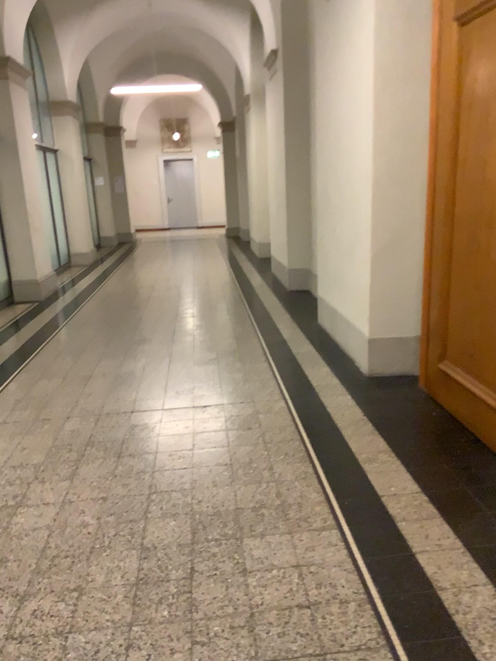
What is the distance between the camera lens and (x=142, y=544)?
2.20m

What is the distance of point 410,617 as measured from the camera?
1.77 m

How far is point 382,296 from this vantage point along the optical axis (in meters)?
3.81

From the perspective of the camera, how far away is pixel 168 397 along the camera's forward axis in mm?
3688

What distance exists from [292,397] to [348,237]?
1.43 m

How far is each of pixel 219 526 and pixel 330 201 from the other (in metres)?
3.06

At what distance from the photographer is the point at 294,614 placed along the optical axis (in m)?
1.79

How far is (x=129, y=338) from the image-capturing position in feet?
16.3

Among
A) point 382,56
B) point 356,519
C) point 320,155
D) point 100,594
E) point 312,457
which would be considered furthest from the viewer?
point 320,155

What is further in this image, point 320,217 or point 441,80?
point 320,217

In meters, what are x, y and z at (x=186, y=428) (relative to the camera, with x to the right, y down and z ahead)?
(-0.36, 0.62, 3.22)

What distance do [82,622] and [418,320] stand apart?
2.88 metres

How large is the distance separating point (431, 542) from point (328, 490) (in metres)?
0.52

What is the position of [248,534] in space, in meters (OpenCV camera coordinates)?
(0.00, 0.87, 2.23)

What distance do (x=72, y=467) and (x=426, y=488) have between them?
1766 mm

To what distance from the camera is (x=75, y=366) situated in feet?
14.3

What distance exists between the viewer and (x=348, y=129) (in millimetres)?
4047

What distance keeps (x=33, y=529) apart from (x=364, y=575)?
139cm

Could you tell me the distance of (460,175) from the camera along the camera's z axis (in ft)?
9.61

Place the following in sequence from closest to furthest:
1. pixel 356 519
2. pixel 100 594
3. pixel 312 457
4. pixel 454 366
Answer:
pixel 100 594, pixel 356 519, pixel 312 457, pixel 454 366

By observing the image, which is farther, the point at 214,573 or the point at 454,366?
the point at 454,366

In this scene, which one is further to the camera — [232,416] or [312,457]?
[232,416]

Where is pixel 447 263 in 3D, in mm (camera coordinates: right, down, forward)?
(1155, -346, 3148)
